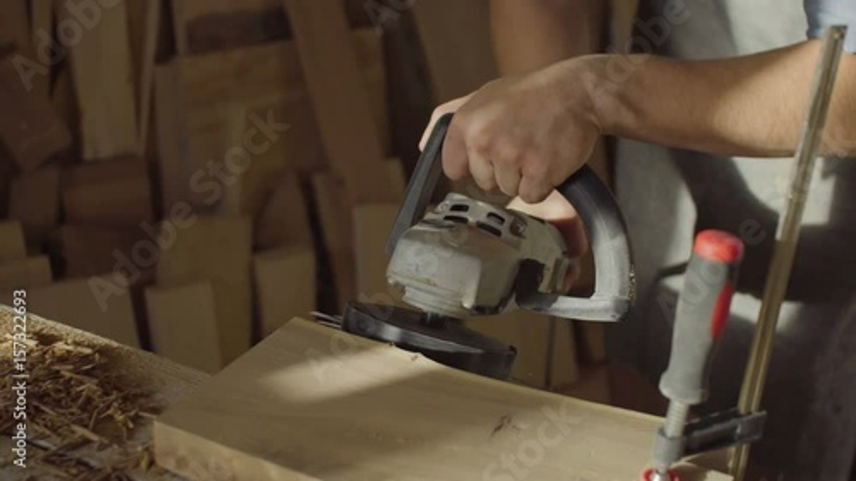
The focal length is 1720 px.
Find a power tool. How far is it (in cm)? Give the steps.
Location: (490, 269)
Edges: (346, 307), (627, 238)
Span in the image = sqrt((627 - 346)^2 + (307 - 238)^2) = 289 px
True span ≈ 24.6 cm
Depth = focal length * true span / span in the image = 1720 * 24.6 / 289 = 146.4 cm
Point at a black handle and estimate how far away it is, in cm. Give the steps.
Location: (589, 214)
Edges: (415, 170), (632, 278)
Span in the image = sqrt((632 - 415)^2 + (278 - 170)^2) = 242 px
True span ≈ 20.7 cm
Depth = focal length * true span / span in the image = 1720 * 20.7 / 242 = 147.1 cm
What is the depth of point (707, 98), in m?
1.500
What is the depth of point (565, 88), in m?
1.501
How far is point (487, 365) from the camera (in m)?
1.457
